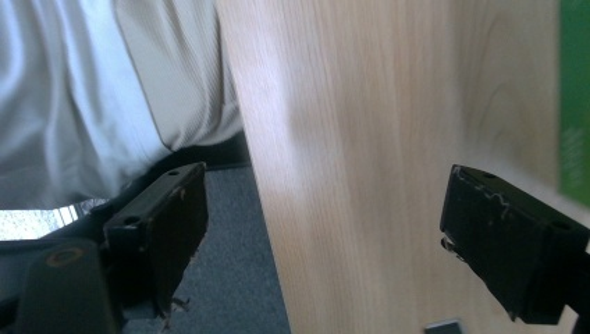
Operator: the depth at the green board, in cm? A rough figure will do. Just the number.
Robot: 12
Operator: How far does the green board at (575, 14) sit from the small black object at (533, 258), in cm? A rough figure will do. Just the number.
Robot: 11
